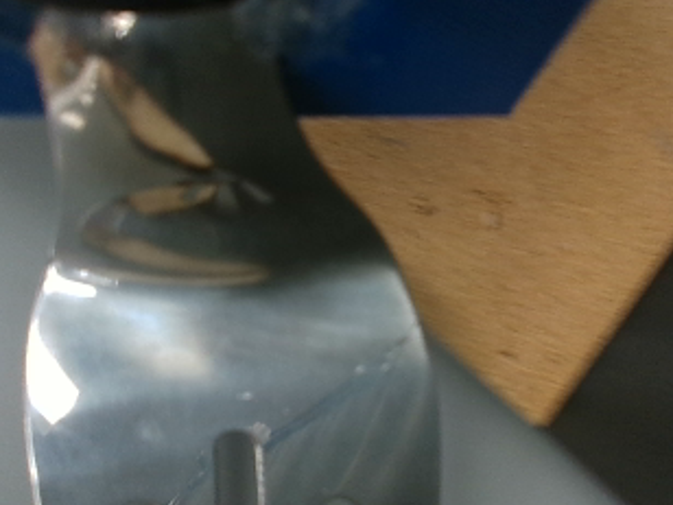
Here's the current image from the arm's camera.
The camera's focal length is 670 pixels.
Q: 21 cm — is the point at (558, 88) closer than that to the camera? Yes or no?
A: No
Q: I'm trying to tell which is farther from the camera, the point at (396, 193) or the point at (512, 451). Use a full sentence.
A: For the point at (396, 193) versus the point at (512, 451), the deeper object is the point at (396, 193).
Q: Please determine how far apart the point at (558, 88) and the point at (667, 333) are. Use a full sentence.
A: The distance from the point at (558, 88) to the point at (667, 333) is 17.1 cm.
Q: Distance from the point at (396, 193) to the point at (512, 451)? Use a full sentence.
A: The vector from the point at (512, 451) to the point at (396, 193) has a length of 27.3 cm.
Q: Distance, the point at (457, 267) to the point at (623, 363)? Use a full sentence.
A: The distance separating the point at (457, 267) and the point at (623, 363) is roughly 12.9 cm.
